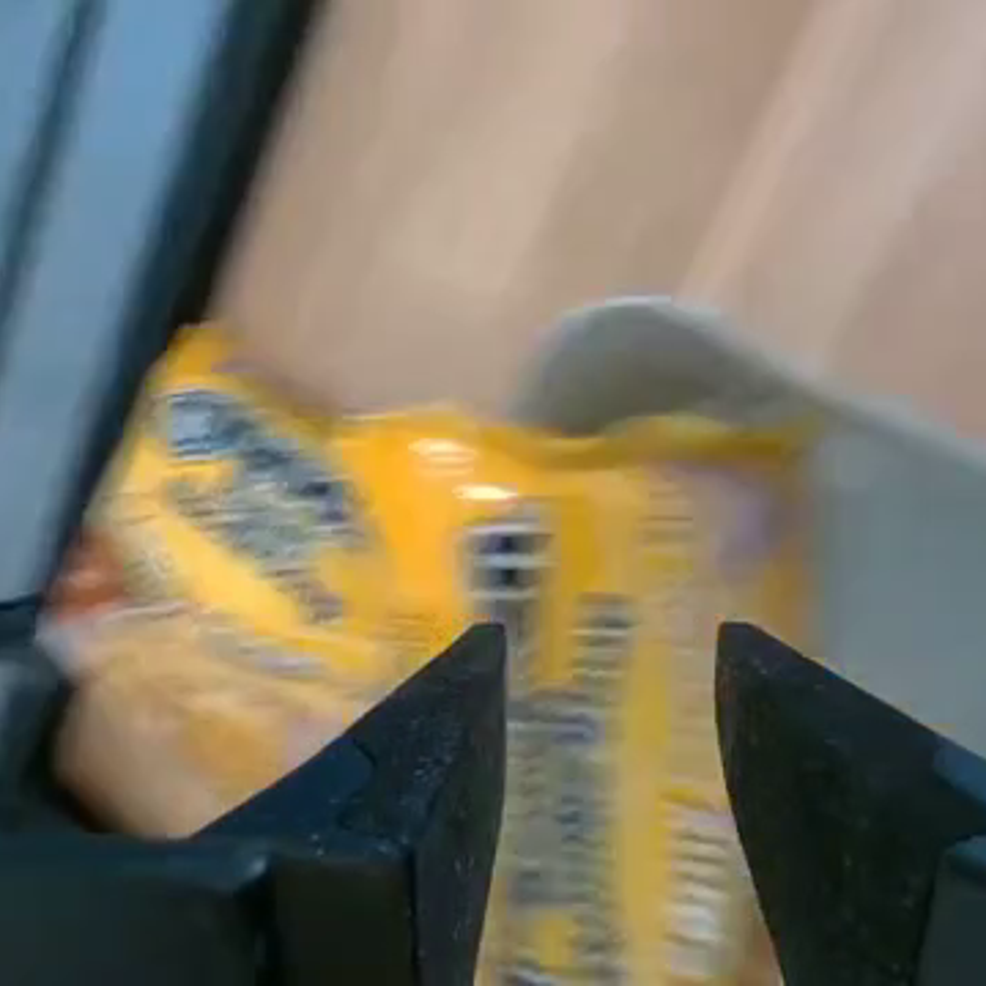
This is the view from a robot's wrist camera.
<question>Must the jaws be moved left so they line up with the yellow Maruchan packet at pixel x=302, y=546?
A. No B. Yes</question>
<answer>B.</answer>
<question>Along the gripper's axis, how far is the yellow Maruchan packet at pixel x=302, y=546 ahead of the jaws?
A. 13.1cm B. 26.7cm C. 6.4cm D. 54.2cm</question>
<answer>A.</answer>
